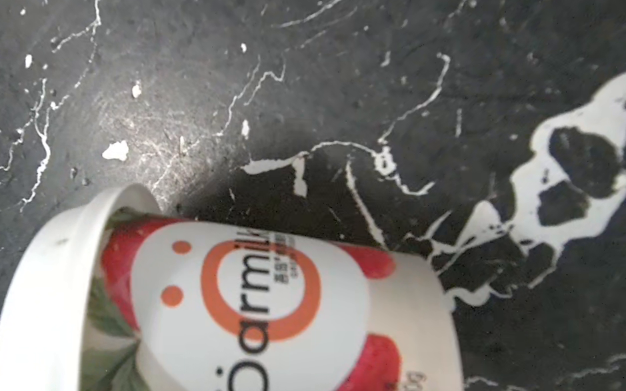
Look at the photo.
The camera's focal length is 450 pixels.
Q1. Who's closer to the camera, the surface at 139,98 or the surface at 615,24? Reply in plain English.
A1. I'd say the surface at 615,24.

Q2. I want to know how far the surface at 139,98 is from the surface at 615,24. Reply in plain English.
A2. Around 12.1 centimeters.

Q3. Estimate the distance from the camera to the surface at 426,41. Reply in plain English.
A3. The camera is 11.8 centimeters from the surface at 426,41.

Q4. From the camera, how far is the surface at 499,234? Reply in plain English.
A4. 12.2 centimeters or so.

